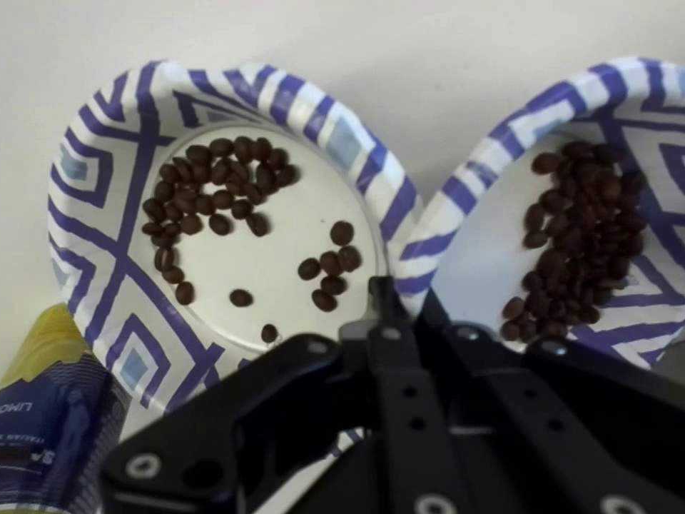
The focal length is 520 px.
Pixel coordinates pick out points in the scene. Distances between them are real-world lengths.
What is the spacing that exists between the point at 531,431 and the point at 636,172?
0.13 metres

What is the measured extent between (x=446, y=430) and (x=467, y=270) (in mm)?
125

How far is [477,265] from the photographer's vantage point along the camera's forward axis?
0.684 ft

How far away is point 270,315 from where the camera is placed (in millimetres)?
224

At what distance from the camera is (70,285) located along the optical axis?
0.19 metres

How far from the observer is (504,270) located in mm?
210

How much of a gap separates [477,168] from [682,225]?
100 mm

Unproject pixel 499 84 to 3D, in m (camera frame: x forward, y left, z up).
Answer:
(0.212, -0.061, 0.068)

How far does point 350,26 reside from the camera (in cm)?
19.2

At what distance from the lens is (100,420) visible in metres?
0.20

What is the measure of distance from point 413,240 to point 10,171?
0.585 ft

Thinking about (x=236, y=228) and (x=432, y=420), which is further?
(x=236, y=228)

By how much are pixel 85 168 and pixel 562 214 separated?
0.17 m

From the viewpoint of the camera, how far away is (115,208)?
19.6cm

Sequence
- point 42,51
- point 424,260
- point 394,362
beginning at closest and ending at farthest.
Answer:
point 394,362 → point 424,260 → point 42,51

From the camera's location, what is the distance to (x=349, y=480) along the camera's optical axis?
85mm

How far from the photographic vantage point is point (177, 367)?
21.6cm

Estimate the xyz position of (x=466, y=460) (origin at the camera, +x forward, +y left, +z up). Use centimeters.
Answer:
(9.0, -2.1, -3.4)

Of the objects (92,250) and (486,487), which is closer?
(486,487)

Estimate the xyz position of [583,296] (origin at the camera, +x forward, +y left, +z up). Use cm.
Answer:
(21.1, -9.3, -1.5)

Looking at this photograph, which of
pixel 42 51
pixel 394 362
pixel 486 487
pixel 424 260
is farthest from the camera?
pixel 42 51

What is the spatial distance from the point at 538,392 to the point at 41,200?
0.21 metres

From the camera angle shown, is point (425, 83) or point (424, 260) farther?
point (425, 83)
